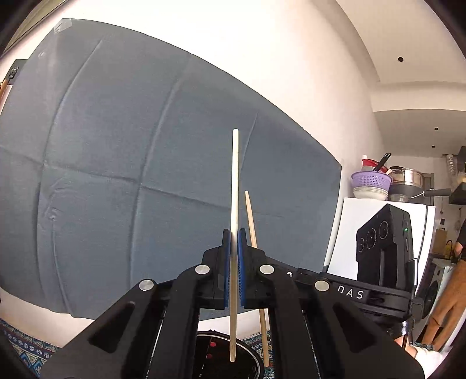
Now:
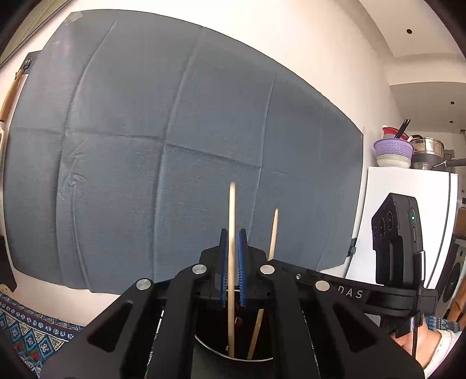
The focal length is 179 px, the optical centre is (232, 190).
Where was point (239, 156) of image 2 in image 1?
[215, 196]
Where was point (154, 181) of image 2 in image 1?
[130, 220]
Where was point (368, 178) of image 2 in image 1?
[343, 209]
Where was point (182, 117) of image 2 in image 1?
[160, 155]
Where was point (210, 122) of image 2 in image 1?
[188, 162]
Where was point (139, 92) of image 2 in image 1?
[118, 125]
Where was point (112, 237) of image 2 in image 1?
[91, 269]
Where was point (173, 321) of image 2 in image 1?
on the gripper
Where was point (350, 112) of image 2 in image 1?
[330, 144]
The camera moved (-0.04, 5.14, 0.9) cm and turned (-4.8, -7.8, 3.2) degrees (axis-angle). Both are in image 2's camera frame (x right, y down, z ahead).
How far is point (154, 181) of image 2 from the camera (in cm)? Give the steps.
Match in image 1: (130, 220)
Lens distortion: too large to triangulate
Depth by eye ≈ 28.3 cm
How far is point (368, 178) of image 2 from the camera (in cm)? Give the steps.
Match in image 1: (343, 209)
Lens distortion: too large to triangulate
Depth by eye ≈ 69.4 cm
